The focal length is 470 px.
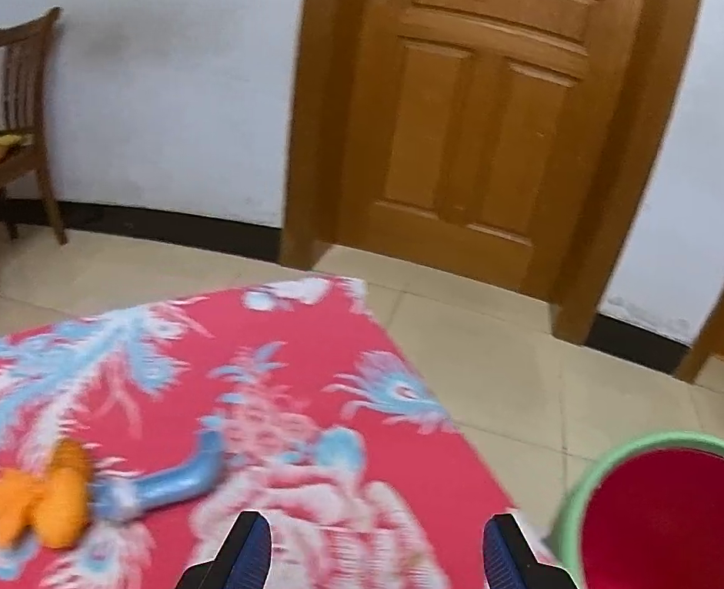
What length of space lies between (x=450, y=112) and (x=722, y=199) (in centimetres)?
82.7

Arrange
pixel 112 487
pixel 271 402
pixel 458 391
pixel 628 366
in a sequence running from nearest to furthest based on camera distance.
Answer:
pixel 112 487 < pixel 271 402 < pixel 458 391 < pixel 628 366

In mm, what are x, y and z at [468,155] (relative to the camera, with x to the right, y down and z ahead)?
(319, -443, 1416)

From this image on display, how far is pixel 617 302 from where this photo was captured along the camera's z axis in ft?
4.176

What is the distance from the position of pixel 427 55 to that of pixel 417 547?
55.05 inches

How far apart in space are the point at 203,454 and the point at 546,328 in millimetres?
1370

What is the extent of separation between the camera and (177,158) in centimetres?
146.0

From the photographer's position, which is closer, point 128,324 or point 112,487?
point 112,487

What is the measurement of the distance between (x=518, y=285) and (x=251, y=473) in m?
1.458

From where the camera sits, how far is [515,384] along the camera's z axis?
1.169m

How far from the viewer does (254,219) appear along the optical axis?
150.7cm

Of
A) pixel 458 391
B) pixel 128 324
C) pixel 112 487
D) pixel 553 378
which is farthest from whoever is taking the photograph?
pixel 553 378

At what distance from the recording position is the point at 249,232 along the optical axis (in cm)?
152.5

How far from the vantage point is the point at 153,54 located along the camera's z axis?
128.8 cm

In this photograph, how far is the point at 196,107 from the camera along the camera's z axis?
1.356m

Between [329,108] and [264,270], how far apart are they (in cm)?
54.4

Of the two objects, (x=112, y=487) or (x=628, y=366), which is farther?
(x=628, y=366)

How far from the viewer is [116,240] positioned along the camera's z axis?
1.619m

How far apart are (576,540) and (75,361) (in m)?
0.352

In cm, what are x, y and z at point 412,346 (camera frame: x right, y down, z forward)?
(13.4, 13.8, 125.3)

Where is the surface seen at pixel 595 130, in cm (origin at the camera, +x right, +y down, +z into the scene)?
(67.7, -52.6, 125.2)

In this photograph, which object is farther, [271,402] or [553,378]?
[553,378]

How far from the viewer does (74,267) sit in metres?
1.458
